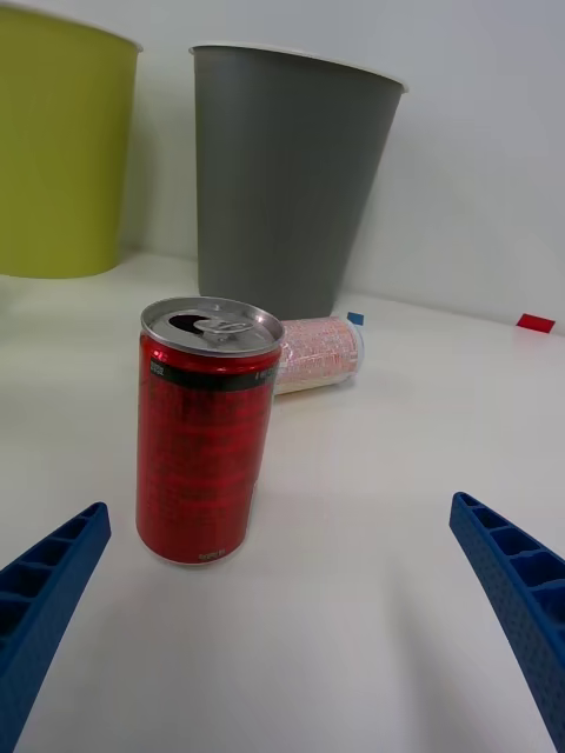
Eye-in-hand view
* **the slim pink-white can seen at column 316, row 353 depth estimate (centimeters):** 33
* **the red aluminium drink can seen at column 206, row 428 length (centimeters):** 11
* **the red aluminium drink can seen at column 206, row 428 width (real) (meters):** 0.05
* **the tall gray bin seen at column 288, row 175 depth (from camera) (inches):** 16
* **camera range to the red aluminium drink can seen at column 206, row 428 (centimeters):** 16
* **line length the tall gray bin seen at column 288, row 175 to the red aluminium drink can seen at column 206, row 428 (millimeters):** 311
